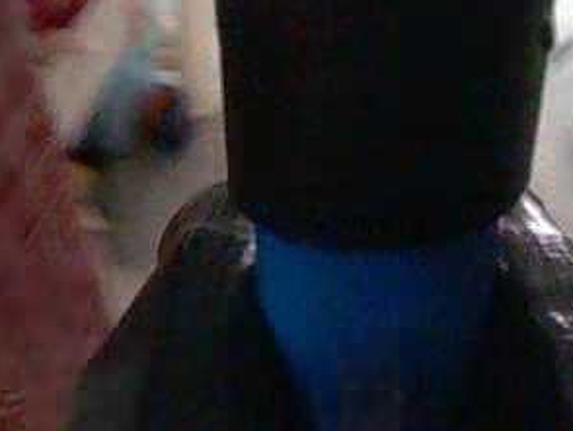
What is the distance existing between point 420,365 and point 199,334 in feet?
0.062

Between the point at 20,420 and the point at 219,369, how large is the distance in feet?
1.896

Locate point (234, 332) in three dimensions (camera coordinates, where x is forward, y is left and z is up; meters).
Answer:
(0.061, 0.004, -0.009)

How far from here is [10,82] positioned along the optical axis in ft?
1.551

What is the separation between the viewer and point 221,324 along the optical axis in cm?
6.1

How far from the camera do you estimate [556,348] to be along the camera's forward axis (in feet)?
0.210

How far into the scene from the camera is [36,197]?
53.6 cm

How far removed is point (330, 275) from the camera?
0.062m

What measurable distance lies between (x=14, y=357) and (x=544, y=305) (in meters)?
0.533

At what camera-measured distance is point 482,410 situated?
2.80 inches

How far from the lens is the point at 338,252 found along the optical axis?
61mm

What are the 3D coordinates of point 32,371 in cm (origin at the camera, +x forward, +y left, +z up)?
(57.9, 18.3, -11.1)

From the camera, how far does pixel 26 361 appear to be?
56.9 cm

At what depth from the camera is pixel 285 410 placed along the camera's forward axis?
0.226 feet

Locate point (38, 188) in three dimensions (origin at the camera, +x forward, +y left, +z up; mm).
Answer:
(537, 168, 19)
